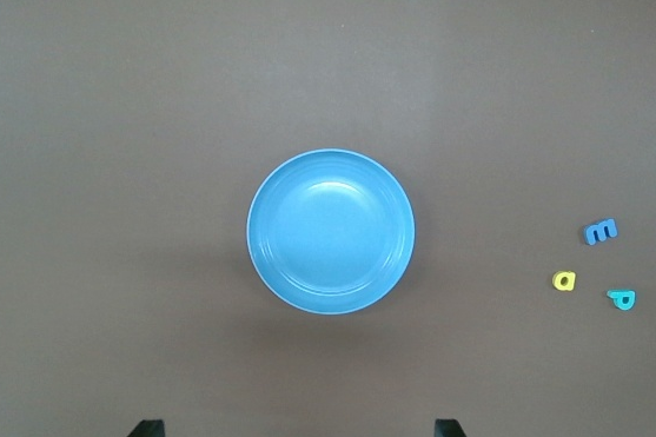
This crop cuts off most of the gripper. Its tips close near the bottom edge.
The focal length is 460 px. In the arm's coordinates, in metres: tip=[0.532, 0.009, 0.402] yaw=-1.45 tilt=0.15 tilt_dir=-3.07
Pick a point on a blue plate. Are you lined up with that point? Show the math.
Blue plate: pixel (330, 217)
Where the gripper would land: (323, 232)
Offset right in the picture ~ 0.008 m
Offset up in the picture ~ 0.017 m
Picture right, in the arm's axes = (cos(yaw), sin(yaw)) = (cos(-1.45), sin(-1.45)) = (0.121, -0.993)
Picture up, in the arm's axes = (-sin(yaw), cos(yaw)) = (0.993, 0.121)
Move = offset right * picture right + offset up * picture up = 0.008 * (0.121, -0.993) + 0.017 * (0.993, 0.121) = (0.018, -0.006) m
New position = tip + move = (0.532, 0.009) + (0.018, -0.006) = (0.550, 0.003) m
Distance to move = sqrt(0.018**2 + (-0.006)**2) = 0.019 m
Lined up (within 0.02 m)? 0.019 < 0.02, so yes
